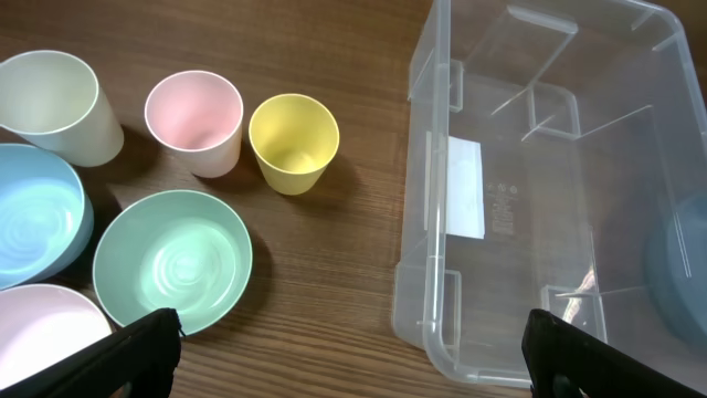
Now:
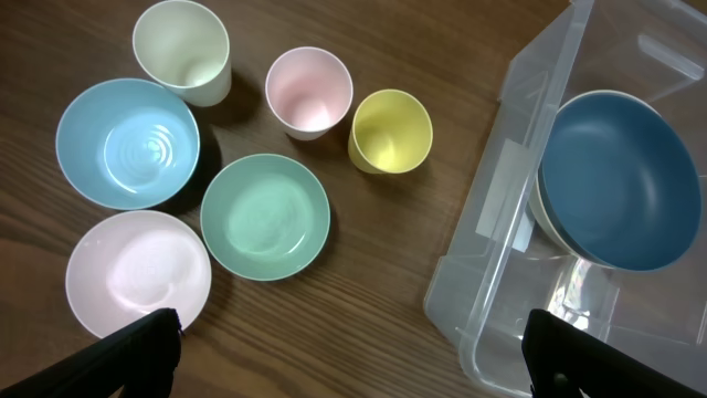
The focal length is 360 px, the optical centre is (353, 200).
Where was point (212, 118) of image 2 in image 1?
[107, 177]
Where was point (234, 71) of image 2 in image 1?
[125, 124]
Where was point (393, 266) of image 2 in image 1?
[345, 289]
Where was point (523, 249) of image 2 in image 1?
[480, 235]
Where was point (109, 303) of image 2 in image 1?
out of view
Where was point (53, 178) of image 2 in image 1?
out of view
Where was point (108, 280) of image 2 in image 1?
out of view
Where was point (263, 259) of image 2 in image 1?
[188, 317]
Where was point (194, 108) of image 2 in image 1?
[82, 168]
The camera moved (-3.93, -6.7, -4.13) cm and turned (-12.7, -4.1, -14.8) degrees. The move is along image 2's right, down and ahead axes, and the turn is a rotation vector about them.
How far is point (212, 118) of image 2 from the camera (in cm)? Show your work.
Match in image 1: (107, 177)
Lens distortion: small
Without the rotation = (107, 177) rotated by (12.7, 4.1, 14.8) degrees = (154, 37)
Disparity in y = 37 - 118 = -81 px
Pixels from centre = 37 - 200 = -163 px
Depth = (focal length * move down - pixels from centre * move ahead) / disparity = (360 * (-6.7) - (-163) * (-4.13)) / (-81) = (-2412 - 673.19) / (-81) = -3085.19 / (-81) = 38.1 cm
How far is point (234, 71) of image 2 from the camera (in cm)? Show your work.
Match in image 1: (125, 124)
Lens distortion: small
Without the rotation = (125, 124) rotated by (12.7, 4.1, 14.8) degrees = (179, -16)
Disparity in y = -16 - 71 = -87 px
Pixels from centre = -16 - 200 = -216 px
Depth = (focal length * move down - pixels from centre * move ahead) / disparity = (360 * (-6.7) - (-216) * (-4.13)) / (-87) = (-2412 - 892.08) / (-87) = -3304.08 / (-87) = 38.0 cm
